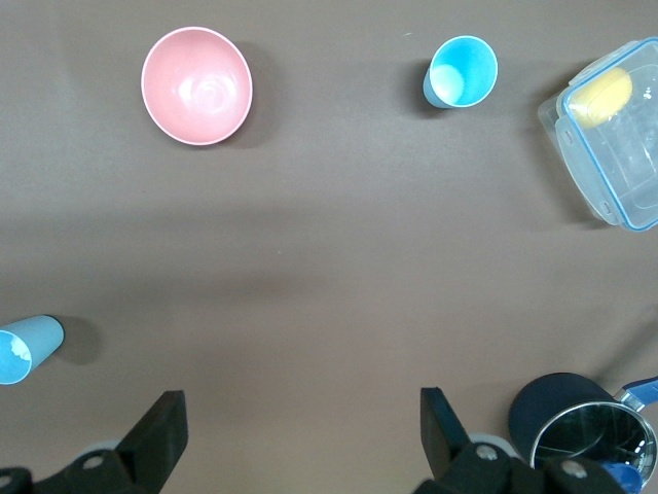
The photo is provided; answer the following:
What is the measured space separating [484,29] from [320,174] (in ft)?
0.921

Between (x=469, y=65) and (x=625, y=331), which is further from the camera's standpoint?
(x=625, y=331)

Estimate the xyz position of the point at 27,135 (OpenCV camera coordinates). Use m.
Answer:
(-0.415, -0.154, 0.537)

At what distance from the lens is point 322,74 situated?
519 mm

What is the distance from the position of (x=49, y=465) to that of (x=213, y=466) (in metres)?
0.269

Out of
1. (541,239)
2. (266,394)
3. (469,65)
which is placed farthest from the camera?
(266,394)

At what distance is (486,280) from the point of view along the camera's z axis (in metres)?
0.575

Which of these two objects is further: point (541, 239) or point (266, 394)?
point (266, 394)

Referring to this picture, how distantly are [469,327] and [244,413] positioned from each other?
37.2 centimetres

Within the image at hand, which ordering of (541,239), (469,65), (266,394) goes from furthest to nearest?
(266,394)
(541,239)
(469,65)

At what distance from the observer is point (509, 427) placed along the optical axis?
617 millimetres

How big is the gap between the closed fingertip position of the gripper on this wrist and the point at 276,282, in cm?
42.0

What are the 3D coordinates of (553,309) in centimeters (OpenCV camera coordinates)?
(32.8, 9.0, 58.4)

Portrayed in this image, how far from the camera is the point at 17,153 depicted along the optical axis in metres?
0.542

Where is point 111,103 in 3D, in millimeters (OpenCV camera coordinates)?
(-295, -194, 528)

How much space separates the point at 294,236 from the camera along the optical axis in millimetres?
564

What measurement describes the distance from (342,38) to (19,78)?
1.414 feet

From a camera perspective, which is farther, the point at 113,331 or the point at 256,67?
the point at 113,331

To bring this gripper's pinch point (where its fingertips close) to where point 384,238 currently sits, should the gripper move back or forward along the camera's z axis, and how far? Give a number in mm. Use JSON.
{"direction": "forward", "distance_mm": 400}

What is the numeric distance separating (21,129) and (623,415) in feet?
3.008

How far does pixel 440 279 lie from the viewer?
0.575m

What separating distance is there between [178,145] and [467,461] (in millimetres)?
537

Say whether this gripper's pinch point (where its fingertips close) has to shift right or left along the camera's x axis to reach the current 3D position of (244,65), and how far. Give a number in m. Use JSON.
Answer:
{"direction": "left", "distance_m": 0.092}

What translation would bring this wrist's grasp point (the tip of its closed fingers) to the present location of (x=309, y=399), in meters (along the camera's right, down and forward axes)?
(-0.023, 0.175, 0.454)

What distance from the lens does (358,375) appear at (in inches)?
23.94

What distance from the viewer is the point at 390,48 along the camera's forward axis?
0.512 metres

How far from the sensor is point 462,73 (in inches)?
19.97
